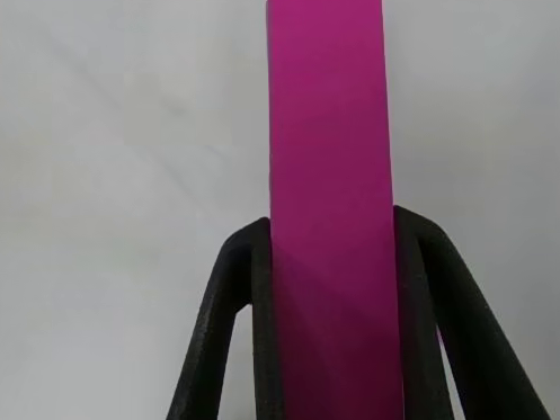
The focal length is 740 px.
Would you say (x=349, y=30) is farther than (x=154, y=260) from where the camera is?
No

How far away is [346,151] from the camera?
125 mm

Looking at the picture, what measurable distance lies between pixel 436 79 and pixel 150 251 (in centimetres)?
9.8

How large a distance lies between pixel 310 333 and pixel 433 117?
0.119m

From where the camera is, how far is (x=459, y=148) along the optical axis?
21.5cm

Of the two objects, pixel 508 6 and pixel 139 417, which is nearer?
pixel 139 417

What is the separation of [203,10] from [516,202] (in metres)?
0.110

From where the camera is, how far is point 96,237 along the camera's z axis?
8.24 inches

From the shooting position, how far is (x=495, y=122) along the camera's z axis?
218mm

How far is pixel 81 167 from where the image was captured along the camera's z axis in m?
0.216

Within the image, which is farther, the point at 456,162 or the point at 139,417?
the point at 456,162

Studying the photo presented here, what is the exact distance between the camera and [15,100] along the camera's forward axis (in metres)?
0.223

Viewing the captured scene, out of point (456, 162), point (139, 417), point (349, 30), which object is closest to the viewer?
point (349, 30)

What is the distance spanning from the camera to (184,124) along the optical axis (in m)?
0.219

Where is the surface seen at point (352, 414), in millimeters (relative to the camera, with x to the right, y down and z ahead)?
(11, 32, 113)

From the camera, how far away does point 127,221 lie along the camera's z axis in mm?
211

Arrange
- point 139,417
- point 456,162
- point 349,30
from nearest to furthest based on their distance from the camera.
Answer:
point 349,30 < point 139,417 < point 456,162

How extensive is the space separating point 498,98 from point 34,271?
0.471ft

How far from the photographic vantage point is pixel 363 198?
0.122 m

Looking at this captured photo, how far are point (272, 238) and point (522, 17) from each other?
0.145 meters

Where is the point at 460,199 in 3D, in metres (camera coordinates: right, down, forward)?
(0.051, -0.003, 0.210)

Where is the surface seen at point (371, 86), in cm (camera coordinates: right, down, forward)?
(1.6, -2.1, 12.8)
